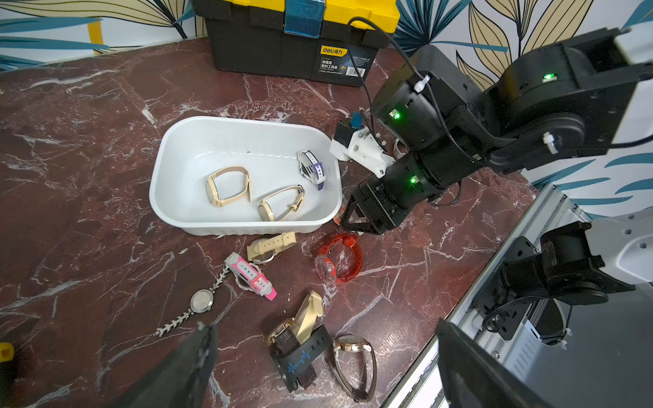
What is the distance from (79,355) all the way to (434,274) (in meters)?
0.48

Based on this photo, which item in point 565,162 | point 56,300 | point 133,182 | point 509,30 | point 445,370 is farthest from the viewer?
point 565,162

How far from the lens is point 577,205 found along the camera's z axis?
0.56m

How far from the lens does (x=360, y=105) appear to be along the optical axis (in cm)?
52.9

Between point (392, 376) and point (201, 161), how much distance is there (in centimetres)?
41.4

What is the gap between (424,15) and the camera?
0.61 meters

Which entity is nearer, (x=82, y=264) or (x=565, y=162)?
(x=82, y=264)

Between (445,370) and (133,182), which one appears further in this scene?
(133,182)

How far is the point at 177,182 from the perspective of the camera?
0.33 metres

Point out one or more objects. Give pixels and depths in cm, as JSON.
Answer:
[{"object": "storage box", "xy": [244, 124], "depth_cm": 35.4}, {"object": "red translucent watch", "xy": [341, 258], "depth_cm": 36.5}]

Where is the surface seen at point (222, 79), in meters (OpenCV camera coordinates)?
(-0.211, -0.236, 0.465)

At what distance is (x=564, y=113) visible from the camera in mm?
159

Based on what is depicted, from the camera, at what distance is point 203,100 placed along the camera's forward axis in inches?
16.97

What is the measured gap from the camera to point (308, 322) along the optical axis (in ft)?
0.93

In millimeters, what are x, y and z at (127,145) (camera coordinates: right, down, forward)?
(-313, -86, 360)

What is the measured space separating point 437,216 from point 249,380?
1.293 ft

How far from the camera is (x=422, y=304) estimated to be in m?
0.36
